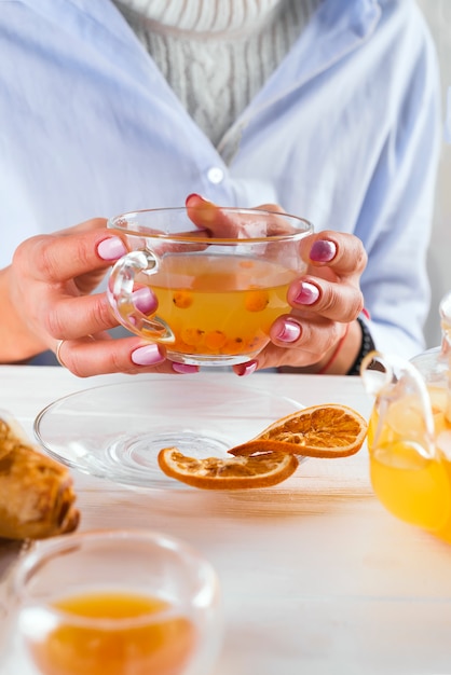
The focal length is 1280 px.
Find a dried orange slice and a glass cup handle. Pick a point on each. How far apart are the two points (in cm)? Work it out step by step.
Dried orange slice: at (228, 469), depth ≈ 58.1 cm
Glass cup handle: at (125, 293), depth ≈ 62.0 cm
Offset in the image plane ≈ 9.5 cm
Depth offset = 62.0 − 58.1 = 3.9 cm
Distance = √(offset in the image plane² + depth offset²) = √(9.5² + 3.9²) = 10.3 cm
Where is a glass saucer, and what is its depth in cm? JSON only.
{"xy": [153, 425], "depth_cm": 67.9}
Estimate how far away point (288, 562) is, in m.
0.540
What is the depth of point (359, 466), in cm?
62.8
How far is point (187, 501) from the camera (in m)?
0.583
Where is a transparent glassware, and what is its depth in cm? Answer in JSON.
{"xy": [115, 607], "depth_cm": 46.1}
